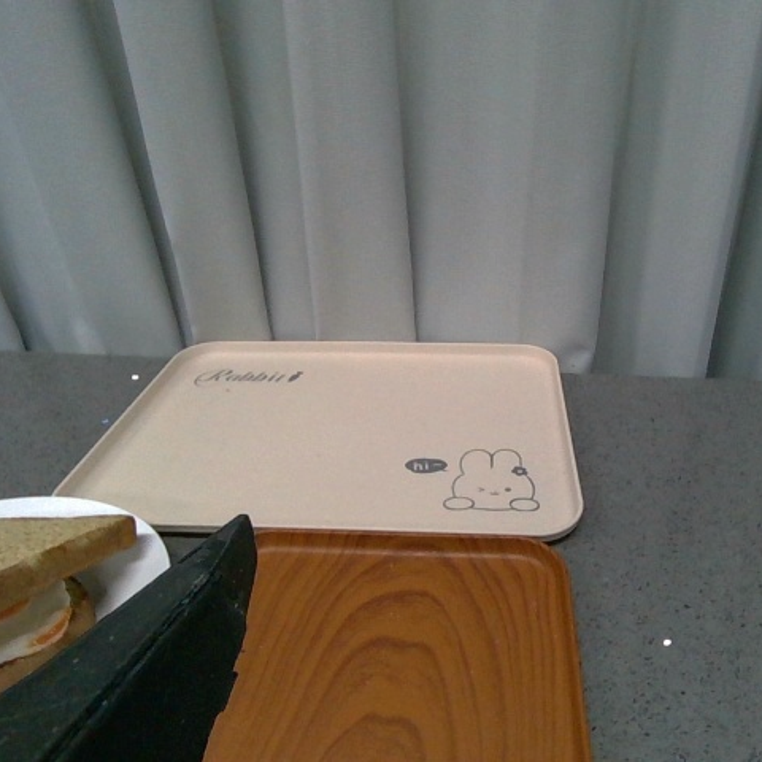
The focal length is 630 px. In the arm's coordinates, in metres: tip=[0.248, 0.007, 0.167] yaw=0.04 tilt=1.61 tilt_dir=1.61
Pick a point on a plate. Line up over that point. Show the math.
Plate: pixel (121, 575)
Spot straight below the gripper: below the picture
Offset right in the picture ~ -0.212 m
Offset up in the picture ~ 0.202 m
Picture right, in the arm's axes = (cos(yaw), sin(yaw)) = (cos(0.04), sin(0.04)) = (0.999, 0.040)
Picture up, in the arm's axes = (-sin(yaw), cos(yaw)) = (-0.040, 0.999)
Move = offset right * picture right + offset up * picture up = -0.212 * (0.999, 0.040) + 0.202 * (-0.040, 0.999) = (-0.220, 0.193) m
New position = tip + move = (0.248, 0.007) + (-0.220, 0.193) = (0.028, 0.200) m
Distance to move = sqrt((-0.220)**2 + 0.193**2) = 0.293 m
Lined up to begin with (within 0.02 m)? 0.293 >= 0.02, so no
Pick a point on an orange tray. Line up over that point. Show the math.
Orange tray: pixel (396, 646)
Spot straight below the gripper: below the picture
Offset right in the picture ~ -0.046 m
Offset up in the picture ~ 0.167 m
Picture right, in the arm's axes = (cos(yaw), sin(yaw)) = (cos(0.04), sin(0.04)) = (0.999, 0.040)
Picture up, in the arm's axes = (-sin(yaw), cos(yaw)) = (-0.040, 0.999)
Move = offset right * picture right + offset up * picture up = -0.046 * (0.999, 0.040) + 0.167 * (-0.040, 0.999) = (-0.053, 0.165) m
New position = tip + move = (0.248, 0.007) + (-0.053, 0.165) = (0.195, 0.172) m
Distance to move = sqrt((-0.053)**2 + 0.165**2) = 0.173 m
Lined up to begin with (within 0.02 m)? 0.173 >= 0.02, so no
